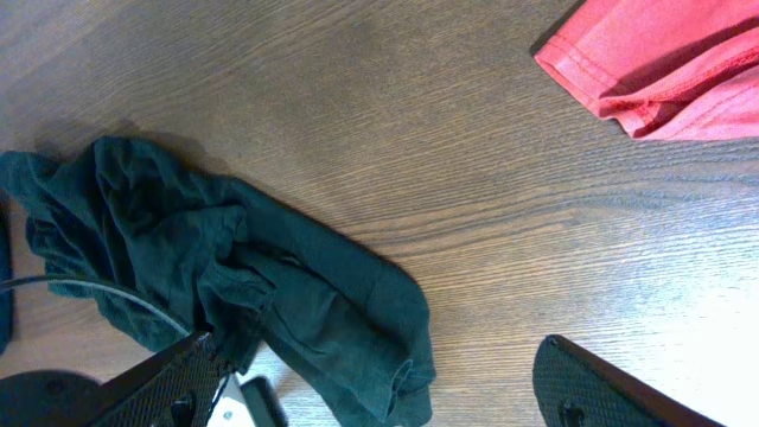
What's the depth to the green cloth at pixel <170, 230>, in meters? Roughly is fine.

0.34 meters

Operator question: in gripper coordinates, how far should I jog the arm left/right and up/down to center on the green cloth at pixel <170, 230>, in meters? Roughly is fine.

left by 0.18 meters, then down by 0.08 meters

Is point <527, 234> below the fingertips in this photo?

no

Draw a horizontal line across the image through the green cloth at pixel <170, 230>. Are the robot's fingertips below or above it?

below

